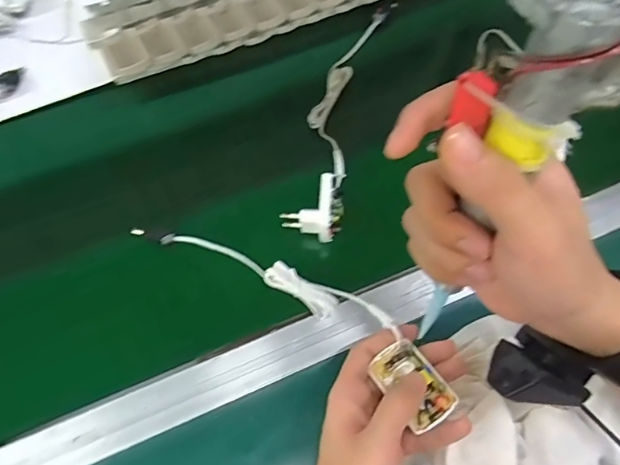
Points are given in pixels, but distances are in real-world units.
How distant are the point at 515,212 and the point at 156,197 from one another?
17.26 inches

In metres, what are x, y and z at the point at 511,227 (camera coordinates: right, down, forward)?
(0.080, -0.002, 0.178)

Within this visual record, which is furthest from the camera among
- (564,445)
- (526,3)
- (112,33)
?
(112,33)

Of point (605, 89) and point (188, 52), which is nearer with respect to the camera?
point (605, 89)

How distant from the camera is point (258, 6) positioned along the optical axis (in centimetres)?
51.5

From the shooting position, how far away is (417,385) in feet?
0.984

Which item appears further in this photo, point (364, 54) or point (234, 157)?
point (364, 54)

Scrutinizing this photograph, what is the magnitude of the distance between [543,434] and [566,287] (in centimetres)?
17.5

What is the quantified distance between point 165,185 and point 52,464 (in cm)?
29.4

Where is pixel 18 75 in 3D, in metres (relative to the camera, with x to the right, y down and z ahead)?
(-0.338, -0.182, 0.528)

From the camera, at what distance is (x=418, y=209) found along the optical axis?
8.45 inches

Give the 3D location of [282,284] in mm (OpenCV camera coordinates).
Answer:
(-25, 46, 399)

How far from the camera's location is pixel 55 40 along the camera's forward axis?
552 mm

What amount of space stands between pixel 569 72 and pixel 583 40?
0.054ft

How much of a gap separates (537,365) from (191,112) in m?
0.451

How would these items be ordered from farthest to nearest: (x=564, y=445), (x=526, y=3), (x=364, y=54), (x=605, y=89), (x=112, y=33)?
(x=364, y=54) > (x=112, y=33) > (x=564, y=445) > (x=605, y=89) > (x=526, y=3)

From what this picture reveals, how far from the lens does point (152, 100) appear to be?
0.541 meters

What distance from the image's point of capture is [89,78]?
535 mm

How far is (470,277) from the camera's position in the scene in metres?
0.213

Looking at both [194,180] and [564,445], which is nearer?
[564,445]

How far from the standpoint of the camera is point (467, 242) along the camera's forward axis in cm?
20.1

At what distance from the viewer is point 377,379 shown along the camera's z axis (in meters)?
0.323

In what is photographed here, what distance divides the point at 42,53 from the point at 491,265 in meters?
0.573
